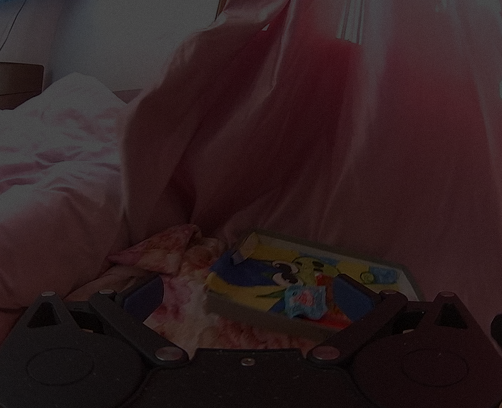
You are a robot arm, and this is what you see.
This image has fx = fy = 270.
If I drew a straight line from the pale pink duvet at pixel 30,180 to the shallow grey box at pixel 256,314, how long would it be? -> about 414 millimeters
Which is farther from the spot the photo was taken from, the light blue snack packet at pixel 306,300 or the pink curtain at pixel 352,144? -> the pink curtain
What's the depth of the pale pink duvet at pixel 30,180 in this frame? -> about 331 millimeters
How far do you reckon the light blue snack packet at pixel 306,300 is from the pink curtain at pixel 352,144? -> about 300 millimeters
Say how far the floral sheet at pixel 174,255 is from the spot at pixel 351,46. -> about 547 millimeters
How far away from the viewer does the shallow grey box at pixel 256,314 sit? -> about 317 millimeters
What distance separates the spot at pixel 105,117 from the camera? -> about 554 millimeters
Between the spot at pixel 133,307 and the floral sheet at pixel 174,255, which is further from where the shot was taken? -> the floral sheet at pixel 174,255
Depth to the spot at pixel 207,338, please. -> about 344 millimeters
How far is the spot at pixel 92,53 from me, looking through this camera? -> about 818 millimeters
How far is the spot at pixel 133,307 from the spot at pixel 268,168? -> about 531 millimeters
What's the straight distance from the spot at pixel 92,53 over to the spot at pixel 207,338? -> about 1101 millimeters
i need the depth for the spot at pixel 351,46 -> about 473 millimeters
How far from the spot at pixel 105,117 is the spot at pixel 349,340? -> about 668 millimeters
